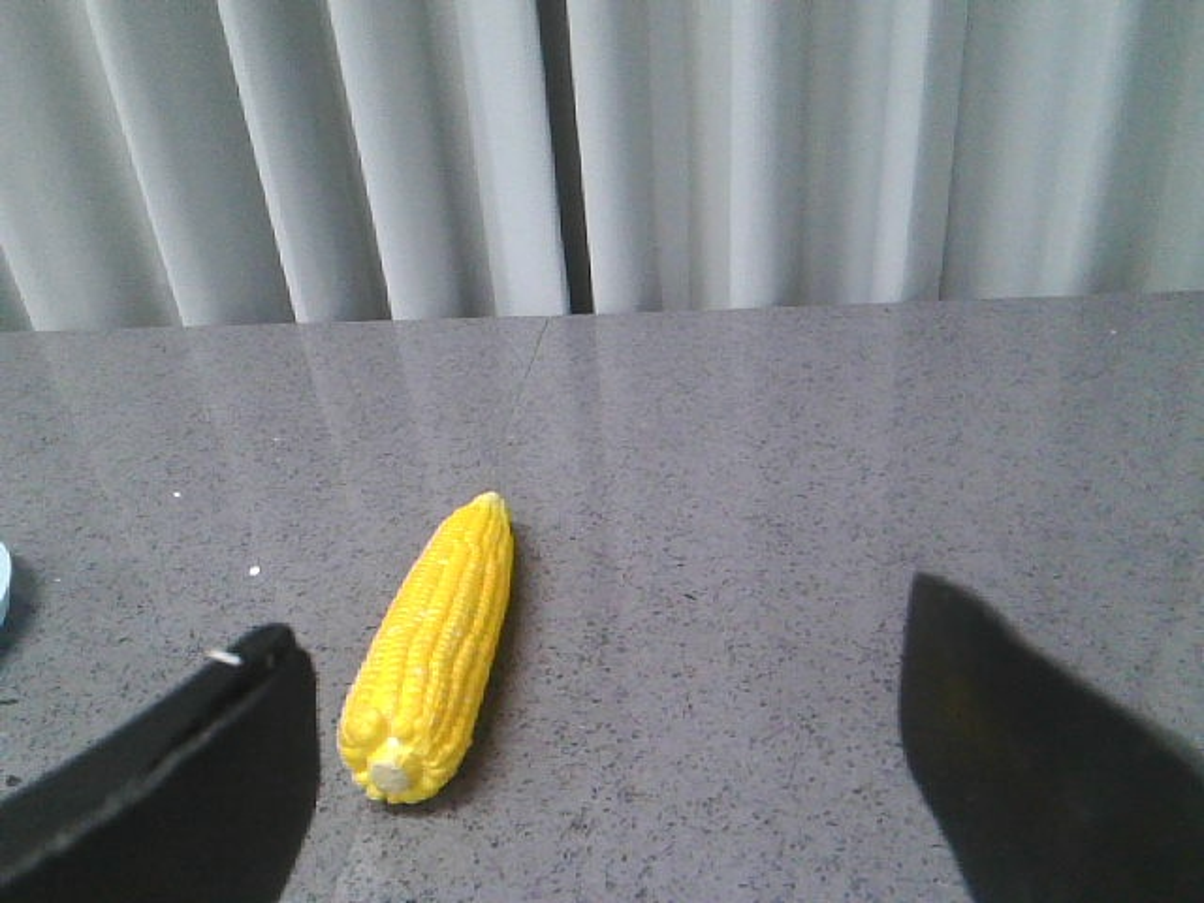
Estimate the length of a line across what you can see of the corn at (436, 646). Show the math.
Real size ≈ 5.0 cm
Edge pixels: (378, 630), (494, 663)
Size in pixels = √((494 − 378)² + (663 − 630)²) = 121 px
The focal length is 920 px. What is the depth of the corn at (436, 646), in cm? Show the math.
Depth = focal length × real size ÷ size in pixels = 920 × 5.0 ÷ 121 = 38.0 cm
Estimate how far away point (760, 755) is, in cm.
36.5
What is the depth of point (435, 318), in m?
0.793
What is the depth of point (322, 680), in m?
0.419
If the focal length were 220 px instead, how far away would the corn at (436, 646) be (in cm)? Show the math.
Depth = focal length × real size ÷ size in pixels = 220 × 5.0 ÷ 121 = 9.1 cm
